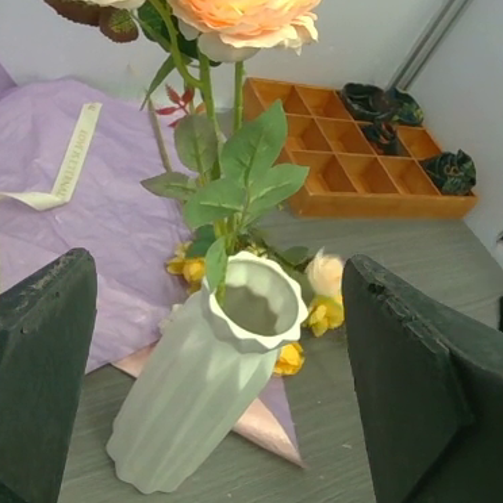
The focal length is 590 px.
* **the orange compartment tray z-depth (mm):** 916
* **width across the vase (mm):** 73
* **direct distance the orange compartment tray at pixel x=363, y=183–the vase at pixel x=227, y=331 (mm):** 614
